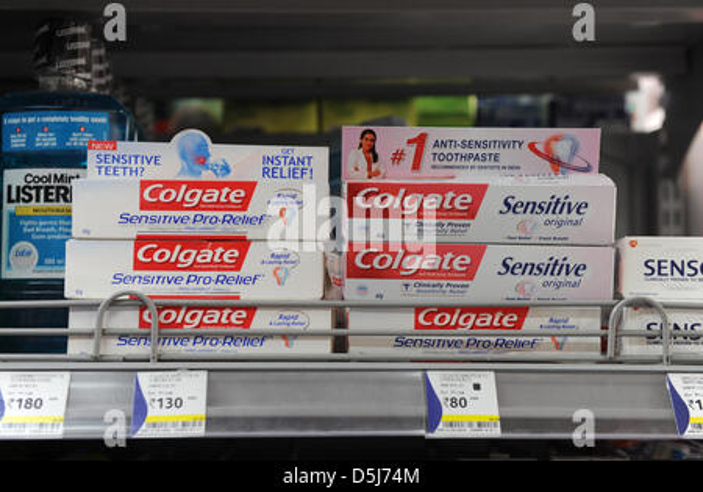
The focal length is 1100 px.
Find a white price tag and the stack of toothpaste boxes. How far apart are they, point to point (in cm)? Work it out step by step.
White price tag: pixel (461, 405), depth ≈ 74.0 cm
Stack of toothpaste boxes: pixel (477, 236), depth ≈ 78.4 cm
Offset in the image plane ≈ 11.5 cm
Depth offset = 78.4 − 74.0 = 4.4 cm
Total distance = √(offset in the image plane² + depth offset²) = √(11.5² + 4.4²) = 12.3 cm
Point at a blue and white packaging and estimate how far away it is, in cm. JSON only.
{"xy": [202, 319], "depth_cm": 77.5}
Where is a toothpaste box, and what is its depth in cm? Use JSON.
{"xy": [485, 210], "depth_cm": 78.1}
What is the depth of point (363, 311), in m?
0.777
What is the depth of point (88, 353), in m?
0.770
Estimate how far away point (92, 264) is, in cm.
77.8
